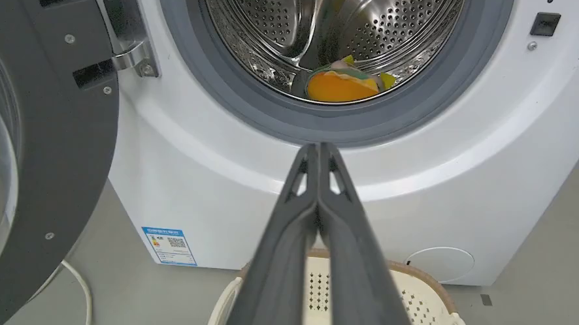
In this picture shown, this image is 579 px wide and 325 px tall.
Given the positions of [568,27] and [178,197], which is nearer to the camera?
[568,27]

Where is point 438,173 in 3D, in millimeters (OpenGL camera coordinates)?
(191, -15, -394)

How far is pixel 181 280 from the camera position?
63.8cm

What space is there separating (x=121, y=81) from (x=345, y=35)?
0.467m

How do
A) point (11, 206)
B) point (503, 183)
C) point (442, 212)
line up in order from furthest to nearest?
1. point (442, 212)
2. point (503, 183)
3. point (11, 206)

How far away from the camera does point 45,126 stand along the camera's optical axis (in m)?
0.294

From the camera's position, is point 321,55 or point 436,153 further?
point 321,55

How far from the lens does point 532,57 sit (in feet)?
0.941

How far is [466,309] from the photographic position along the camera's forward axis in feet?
1.801

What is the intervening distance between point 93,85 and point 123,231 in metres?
0.495

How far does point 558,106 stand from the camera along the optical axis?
296 mm

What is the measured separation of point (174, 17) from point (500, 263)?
581mm

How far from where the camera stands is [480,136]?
14.00 inches

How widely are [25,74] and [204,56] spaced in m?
0.153

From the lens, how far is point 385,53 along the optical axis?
2.178ft

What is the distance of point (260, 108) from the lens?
1.302 feet

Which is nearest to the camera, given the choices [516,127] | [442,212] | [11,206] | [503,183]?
[11,206]

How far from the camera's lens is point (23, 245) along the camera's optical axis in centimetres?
32.1

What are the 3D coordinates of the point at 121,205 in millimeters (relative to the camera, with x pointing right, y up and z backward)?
(-385, -98, -778)

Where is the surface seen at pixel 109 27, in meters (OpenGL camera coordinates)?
(-0.187, 0.141, -0.334)

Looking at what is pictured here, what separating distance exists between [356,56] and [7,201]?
2.039 feet

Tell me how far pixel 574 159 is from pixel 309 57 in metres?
0.516

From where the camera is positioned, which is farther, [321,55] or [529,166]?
[321,55]
